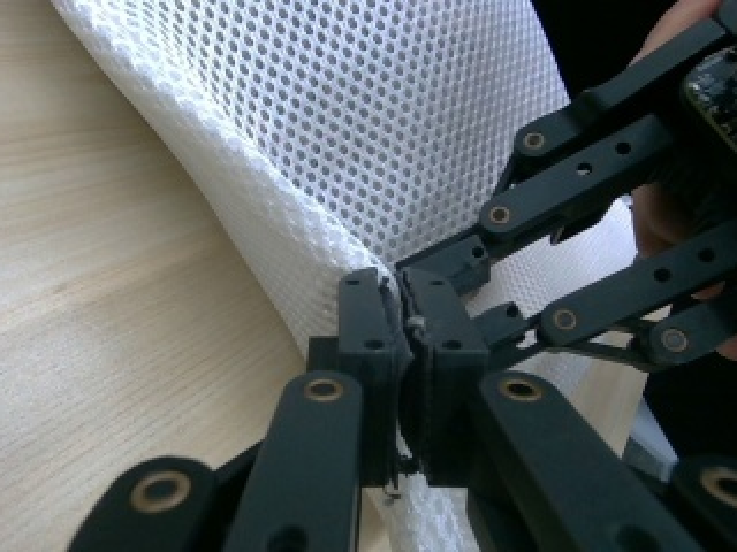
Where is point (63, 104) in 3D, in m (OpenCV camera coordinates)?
(-0.102, -0.057, 0.161)

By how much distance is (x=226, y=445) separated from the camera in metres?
0.142

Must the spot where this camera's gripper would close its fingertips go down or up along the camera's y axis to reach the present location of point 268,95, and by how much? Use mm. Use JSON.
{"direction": "up", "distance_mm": 65}

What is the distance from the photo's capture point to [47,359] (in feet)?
0.407

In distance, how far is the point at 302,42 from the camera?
163 mm

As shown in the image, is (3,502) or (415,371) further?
(3,502)

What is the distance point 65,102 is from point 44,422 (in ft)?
0.351

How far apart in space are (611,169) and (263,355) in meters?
0.120

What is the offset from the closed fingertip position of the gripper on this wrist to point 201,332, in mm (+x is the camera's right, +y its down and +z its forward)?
(-58, 11, 41)

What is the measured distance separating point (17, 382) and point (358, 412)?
0.101m

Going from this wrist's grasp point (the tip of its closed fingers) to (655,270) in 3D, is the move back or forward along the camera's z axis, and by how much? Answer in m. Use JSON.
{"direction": "forward", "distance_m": 0.024}

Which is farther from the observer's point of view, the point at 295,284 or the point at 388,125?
the point at 388,125

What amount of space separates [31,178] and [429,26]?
13.8 centimetres

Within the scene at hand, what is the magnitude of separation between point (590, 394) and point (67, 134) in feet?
0.869

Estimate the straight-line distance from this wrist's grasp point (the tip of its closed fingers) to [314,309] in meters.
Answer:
0.028

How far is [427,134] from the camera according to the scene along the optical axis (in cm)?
17.6

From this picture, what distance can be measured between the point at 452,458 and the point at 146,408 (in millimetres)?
93

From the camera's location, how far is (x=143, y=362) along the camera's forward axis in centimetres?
13.9

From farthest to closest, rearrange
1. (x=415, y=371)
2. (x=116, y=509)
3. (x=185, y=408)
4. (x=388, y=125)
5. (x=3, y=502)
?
(x=388, y=125)
(x=185, y=408)
(x=3, y=502)
(x=415, y=371)
(x=116, y=509)

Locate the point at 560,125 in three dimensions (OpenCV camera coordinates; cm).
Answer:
(5.7, -4.5, 15.0)

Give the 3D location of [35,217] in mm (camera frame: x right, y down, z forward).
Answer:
(-96, -17, 139)

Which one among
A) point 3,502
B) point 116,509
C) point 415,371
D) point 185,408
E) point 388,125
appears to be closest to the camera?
point 116,509

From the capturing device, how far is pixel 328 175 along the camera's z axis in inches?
6.56

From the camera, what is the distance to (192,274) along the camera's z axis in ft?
0.529

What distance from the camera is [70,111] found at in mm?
162

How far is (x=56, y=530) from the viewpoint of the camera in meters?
0.109
